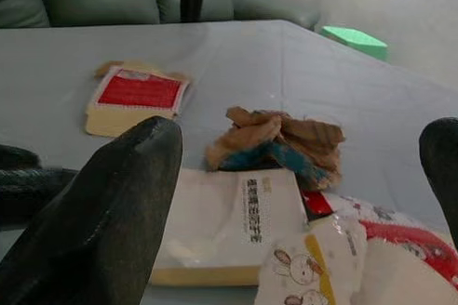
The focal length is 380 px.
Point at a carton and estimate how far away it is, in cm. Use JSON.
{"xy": [136, 93], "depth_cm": 38.1}
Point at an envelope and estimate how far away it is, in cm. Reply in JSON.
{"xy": [225, 223], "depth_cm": 24.9}
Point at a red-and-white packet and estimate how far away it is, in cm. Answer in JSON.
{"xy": [410, 260], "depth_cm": 21.1}
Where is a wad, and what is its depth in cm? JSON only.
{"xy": [276, 141], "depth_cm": 32.7}
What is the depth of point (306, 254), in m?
0.202
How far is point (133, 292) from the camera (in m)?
0.071
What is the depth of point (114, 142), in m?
0.077
